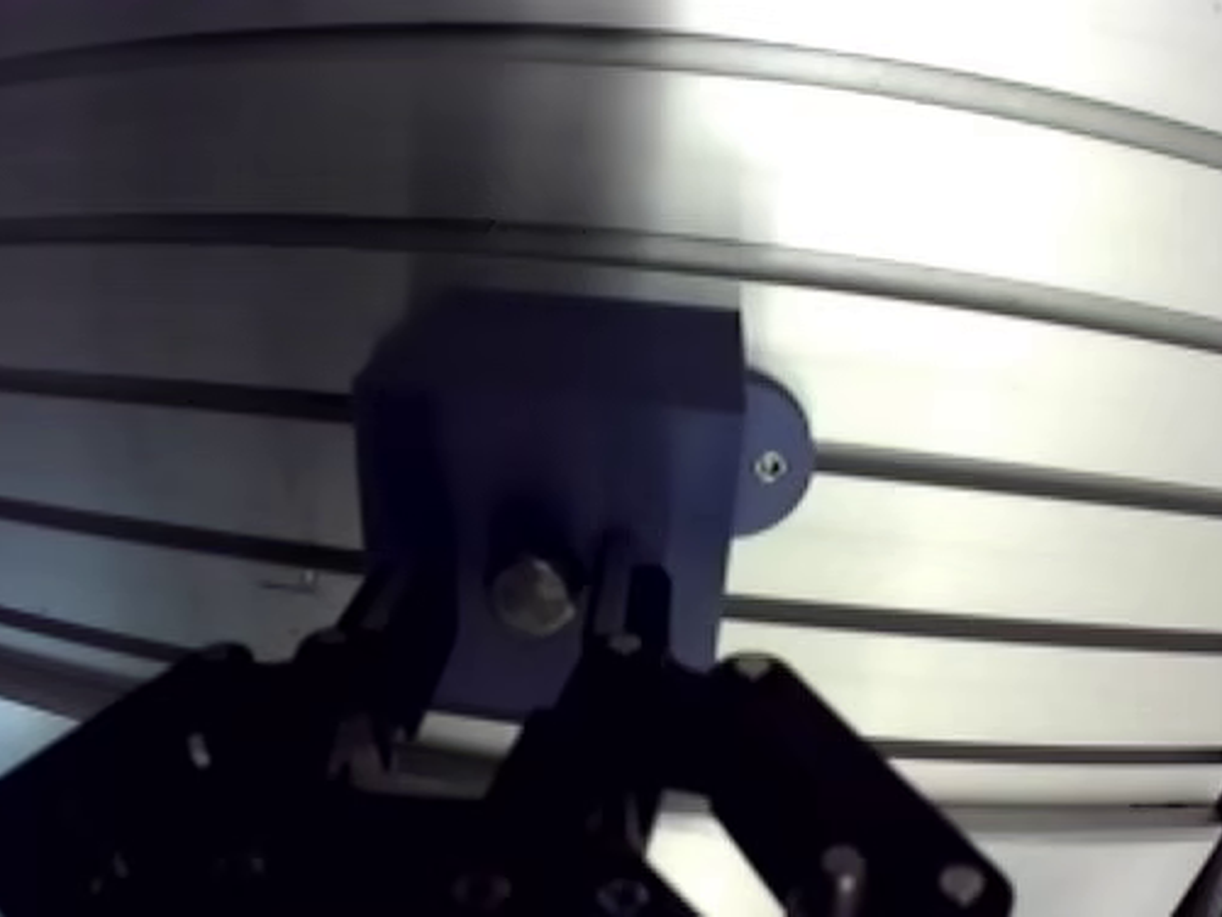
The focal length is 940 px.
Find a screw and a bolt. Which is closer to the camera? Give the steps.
Screw: pixel (771, 467), depth: about 23.8 cm
Bolt: pixel (532, 601), depth: about 17.6 cm
Compare the depths: 17.6 < 23.8
Answer: bolt
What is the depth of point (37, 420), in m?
0.250
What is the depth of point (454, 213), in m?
0.220
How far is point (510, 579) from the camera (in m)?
0.175
